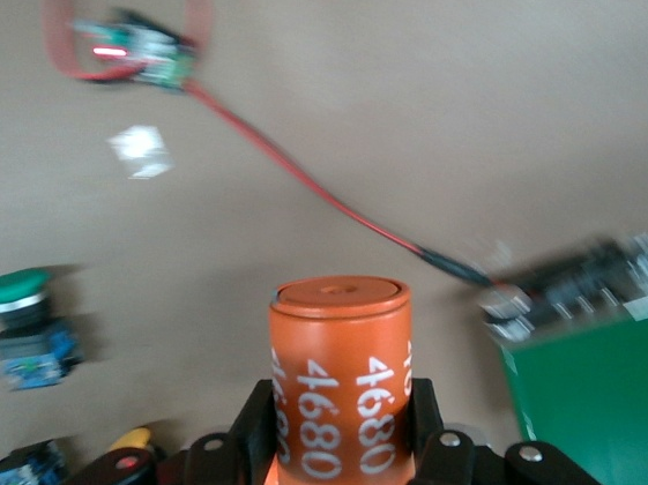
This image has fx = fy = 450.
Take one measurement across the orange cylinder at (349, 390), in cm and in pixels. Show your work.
True size ≈ 4.3 cm
Edges: (274, 392), (409, 390)
Size in pixels = √((409 − 274)² + (392 − 390)²) = 135 px
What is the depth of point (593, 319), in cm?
26.7
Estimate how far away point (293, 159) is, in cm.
30.4
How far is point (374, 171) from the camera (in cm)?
30.8
